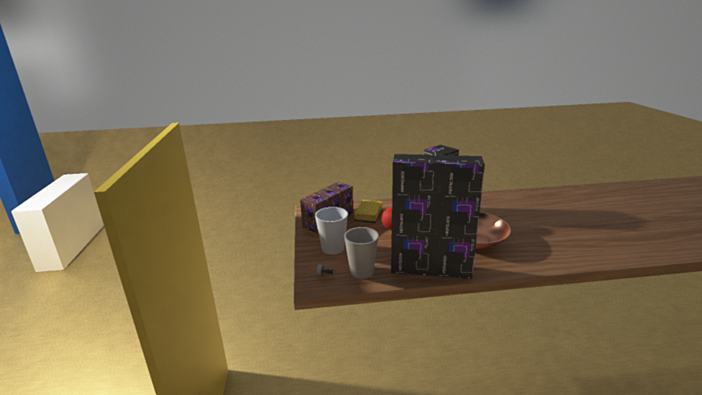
Query: camera to the sponge located at (368,211) distance pls
Report lengths in mm.
Result: I'd say 1274 millimeters.
Query: Which is nearer in depth, the box located at (323,200) or the cup located at (361,251)?
Result: The cup is nearer.
Query: So how far away from us is pixel (440,230) in this picture? Report lengths in mm.
Result: Around 951 millimeters.
Query: Need depth of pixel (303,320) from the camera. Report lengths in mm.
Result: Estimated at 1924 millimeters.
